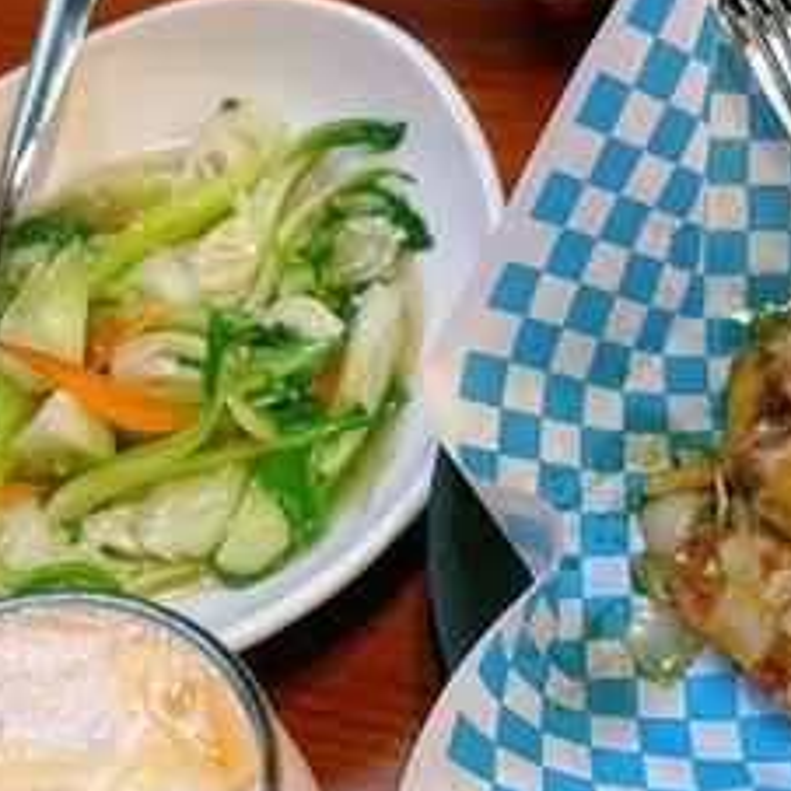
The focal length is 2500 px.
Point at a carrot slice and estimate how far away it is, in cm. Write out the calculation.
Location: (103, 393)
Edge pixels: (1, 344), (183, 428)
Span in pixels = sqrt((183 - 1)^2 + (428 - 344)^2) = 200 px
Actual span: about 4.6 cm
Distance = focal length * actual span / span in pixels = 2500 * 4.6 / 200 = 57.5 cm
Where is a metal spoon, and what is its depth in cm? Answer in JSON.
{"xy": [19, 145], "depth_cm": 62.3}
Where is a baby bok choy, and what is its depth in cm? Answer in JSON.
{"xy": [166, 365], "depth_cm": 58.2}
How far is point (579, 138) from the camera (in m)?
0.52
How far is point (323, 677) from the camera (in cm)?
54.4
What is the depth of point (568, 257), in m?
0.53
